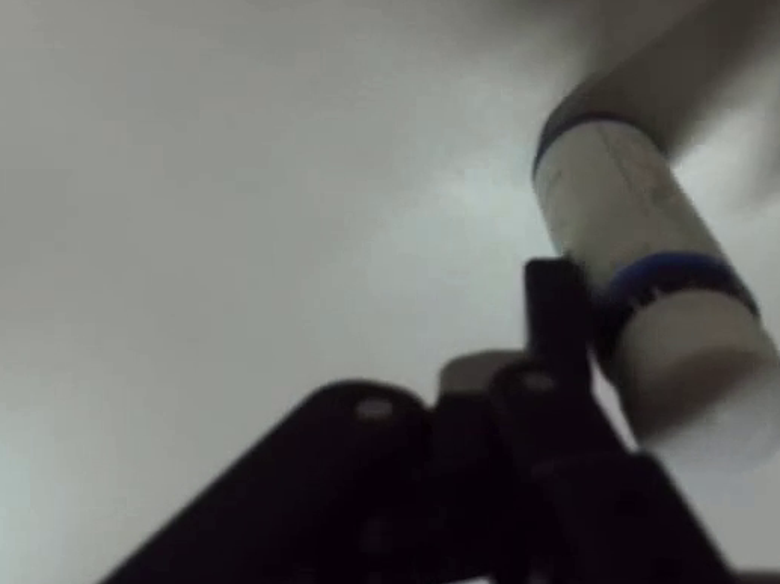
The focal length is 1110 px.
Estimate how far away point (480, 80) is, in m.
0.207
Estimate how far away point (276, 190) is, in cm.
22.2
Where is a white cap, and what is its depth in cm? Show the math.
Position in the image: (700, 373)
Edge pixels: (654, 301), (748, 466)
Size in pixels = √((748 - 654)² + (466 - 301)²) = 190 px
Real size ≈ 2.4 cm
Depth = focal length × real size / size in pixels = 1110 × 2.4 / 190 = 14.0 cm
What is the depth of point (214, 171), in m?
0.222
